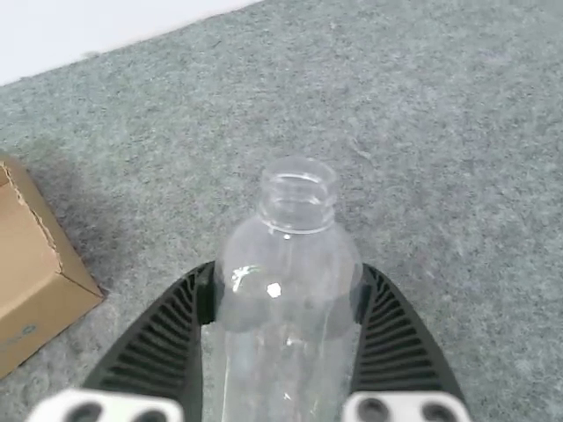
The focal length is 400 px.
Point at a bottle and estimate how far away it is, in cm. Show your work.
Location: (268, 330)
Edges: (215, 289), (357, 289)
Size in pixels = 357 − 215 = 142 px
Actual size ≈ 4.5 cm
Depth = focal length × actual size ÷ size in pixels = 400 × 4.5 ÷ 142 = 12.7 cm
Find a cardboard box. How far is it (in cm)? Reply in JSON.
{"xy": [47, 287], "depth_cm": 22.0}
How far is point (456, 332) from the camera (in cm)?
22.5
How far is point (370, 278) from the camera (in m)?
0.124
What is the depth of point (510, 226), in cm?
24.7
